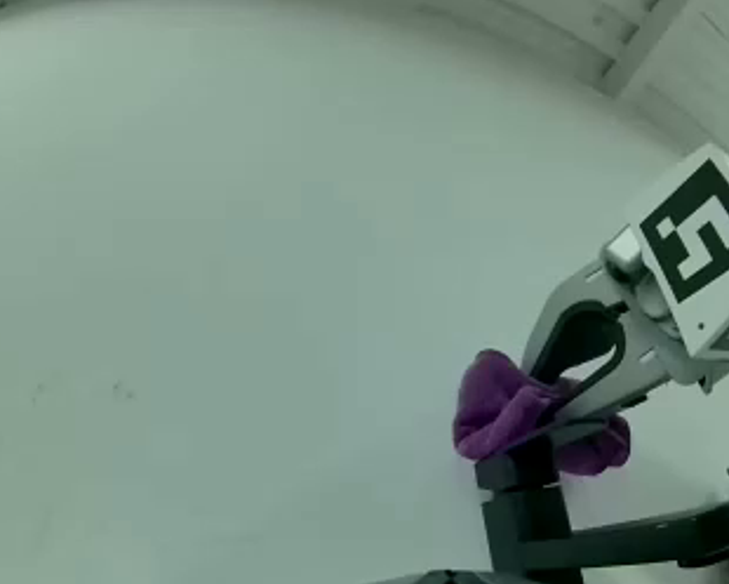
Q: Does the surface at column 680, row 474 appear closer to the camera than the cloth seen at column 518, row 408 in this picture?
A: no
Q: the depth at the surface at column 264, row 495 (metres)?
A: approx. 0.212 m
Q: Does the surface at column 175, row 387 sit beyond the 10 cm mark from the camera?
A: yes
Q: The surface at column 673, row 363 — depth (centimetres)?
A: approx. 14.5 cm
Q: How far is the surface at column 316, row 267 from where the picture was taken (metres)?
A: approx. 0.353 m
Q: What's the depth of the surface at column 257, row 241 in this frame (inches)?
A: approx. 14.3 in
